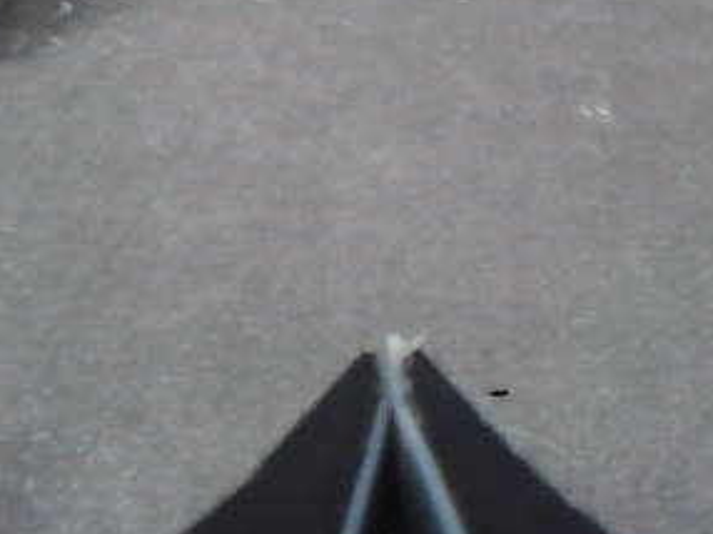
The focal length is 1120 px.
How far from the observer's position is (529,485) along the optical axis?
97mm

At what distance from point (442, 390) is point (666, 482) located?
0.176 m

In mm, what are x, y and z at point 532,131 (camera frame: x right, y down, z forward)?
(62, -48, 391)

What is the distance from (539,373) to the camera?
0.300m

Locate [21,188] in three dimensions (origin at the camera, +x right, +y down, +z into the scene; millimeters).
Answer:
(-102, -24, 347)

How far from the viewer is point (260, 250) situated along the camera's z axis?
33.2 centimetres

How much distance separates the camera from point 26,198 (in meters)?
0.344

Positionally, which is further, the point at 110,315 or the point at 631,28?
the point at 631,28

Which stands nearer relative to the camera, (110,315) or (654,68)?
(110,315)

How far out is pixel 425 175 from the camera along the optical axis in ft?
1.199

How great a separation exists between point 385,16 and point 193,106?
10.4cm

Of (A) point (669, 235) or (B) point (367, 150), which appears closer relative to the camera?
(A) point (669, 235)

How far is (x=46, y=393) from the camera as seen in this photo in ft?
0.933

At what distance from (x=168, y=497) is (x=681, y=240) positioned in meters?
0.177

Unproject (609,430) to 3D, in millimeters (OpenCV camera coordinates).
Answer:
(64, 41, 286)

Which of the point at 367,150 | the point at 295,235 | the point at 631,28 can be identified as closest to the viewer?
the point at 295,235

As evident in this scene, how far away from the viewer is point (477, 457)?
0.101 m

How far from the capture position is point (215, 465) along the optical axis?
0.888ft

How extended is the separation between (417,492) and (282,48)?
0.340 metres

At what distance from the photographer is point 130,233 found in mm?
334

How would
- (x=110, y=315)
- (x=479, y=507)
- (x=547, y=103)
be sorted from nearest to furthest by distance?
1. (x=479, y=507)
2. (x=110, y=315)
3. (x=547, y=103)

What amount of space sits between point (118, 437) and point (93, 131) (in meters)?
0.134

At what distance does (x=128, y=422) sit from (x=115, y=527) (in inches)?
1.19
